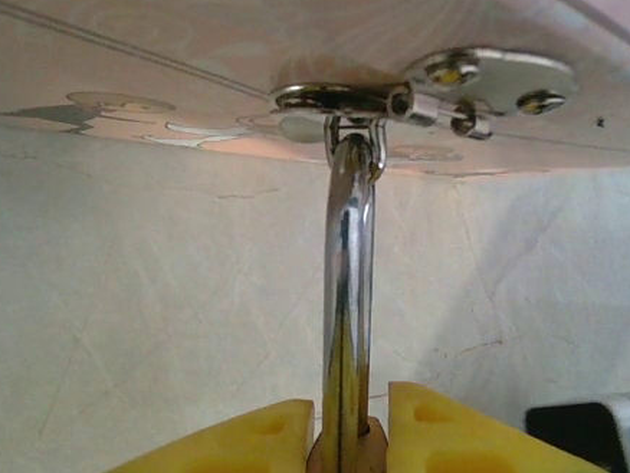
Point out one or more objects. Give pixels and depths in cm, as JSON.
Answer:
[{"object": "gold latch", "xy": [462, 86], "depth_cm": 5.9}]

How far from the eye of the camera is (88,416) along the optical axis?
10.4 centimetres

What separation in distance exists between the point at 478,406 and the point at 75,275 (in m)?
0.135

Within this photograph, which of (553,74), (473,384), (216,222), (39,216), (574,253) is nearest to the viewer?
(553,74)

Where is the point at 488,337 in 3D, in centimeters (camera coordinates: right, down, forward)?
(5.8, 3.4, 18.9)

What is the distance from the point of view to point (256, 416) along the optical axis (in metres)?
0.083

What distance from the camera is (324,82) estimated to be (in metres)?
0.063

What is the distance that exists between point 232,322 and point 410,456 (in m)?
0.062

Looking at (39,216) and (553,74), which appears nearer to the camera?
(553,74)

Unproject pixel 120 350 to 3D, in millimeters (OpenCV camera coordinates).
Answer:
(-36, 21, 107)

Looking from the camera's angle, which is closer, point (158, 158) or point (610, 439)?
point (158, 158)

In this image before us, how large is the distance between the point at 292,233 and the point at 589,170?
169 mm

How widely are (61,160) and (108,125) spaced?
0.015 metres

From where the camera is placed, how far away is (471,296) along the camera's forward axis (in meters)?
0.183

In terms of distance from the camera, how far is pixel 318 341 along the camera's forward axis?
14.0cm

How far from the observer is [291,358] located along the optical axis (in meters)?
0.134

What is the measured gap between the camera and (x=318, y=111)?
6.7 cm

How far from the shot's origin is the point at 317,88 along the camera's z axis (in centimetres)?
6.5
